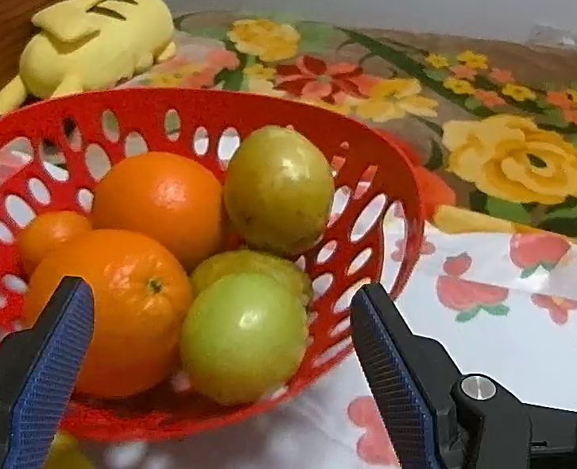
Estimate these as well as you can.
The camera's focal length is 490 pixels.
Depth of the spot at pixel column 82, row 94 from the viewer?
Roughly 285 millimetres.
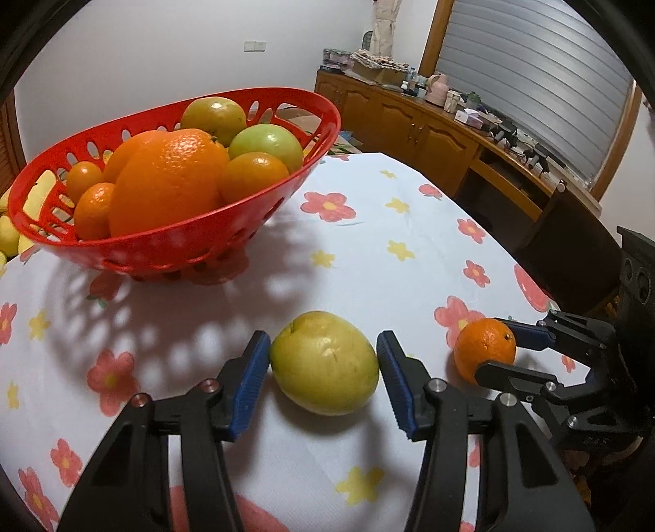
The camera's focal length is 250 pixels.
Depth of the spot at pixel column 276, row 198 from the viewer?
Roughly 108 millimetres.
